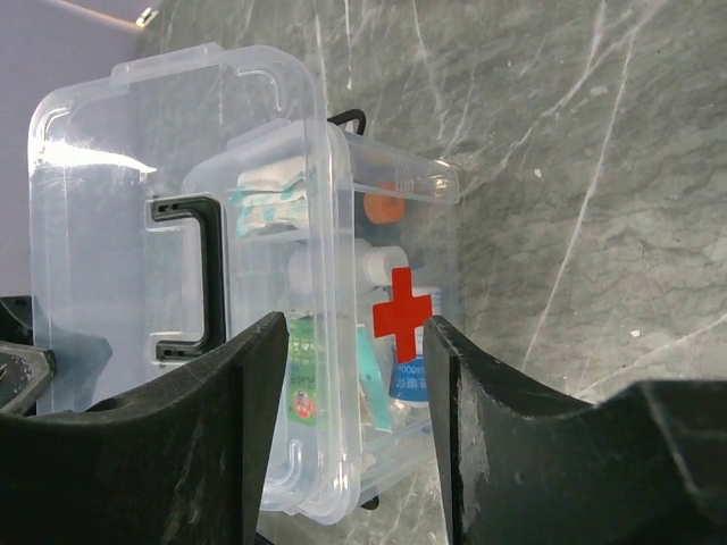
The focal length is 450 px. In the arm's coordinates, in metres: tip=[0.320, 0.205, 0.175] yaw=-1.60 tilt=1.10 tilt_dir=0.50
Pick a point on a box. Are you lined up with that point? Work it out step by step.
Box: at (341, 284)
Going straight down, the gripper lands at: (561, 298)
Offset right in the image ≈ -0.060 m
Offset up in the image ≈ 0.009 m
Image right, in the arm's axes = (cos(yaw), sin(yaw)) = (cos(-1.60), sin(-1.60)) = (-0.029, -1.000)
Image up, in the arm's axes = (-sin(yaw), cos(yaw)) = (1.000, -0.029)
Move = offset right · image right + offset up · image up = -0.060 · (-0.029, -1.000) + 0.009 · (1.000, -0.029) = (0.011, 0.060) m
Target = tip + move = (0.320, 0.205) + (0.011, 0.060) = (0.331, 0.265) m
Distance to move = √(0.011² + 0.060²) = 0.061 m
Lined up (within 0.02 m)? 0.061 ≥ 0.02, so no
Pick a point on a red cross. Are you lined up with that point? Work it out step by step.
Red cross: at (402, 316)
Going straight down, the gripper lands at: (561, 298)
Offset right in the image ≈ -0.069 m
Offset up in the image ≈ -0.011 m
Image right, in the arm's axes = (cos(yaw), sin(yaw)) = (cos(-1.60), sin(-1.60)) = (-0.029, -1.000)
Image up, in the arm's axes = (-sin(yaw), cos(yaw)) = (1.000, -0.029)
Move = offset right · image right + offset up · image up = -0.069 · (-0.029, -1.000) + (-0.011) · (1.000, -0.029) = (-0.009, 0.069) m
Target = tip + move = (0.320, 0.205) + (-0.009, 0.069) = (0.311, 0.274) m
Distance to move = √((-0.009)² + 0.069²) = 0.070 m
Lined up (within 0.02 m)? 0.070 ≥ 0.02, so no
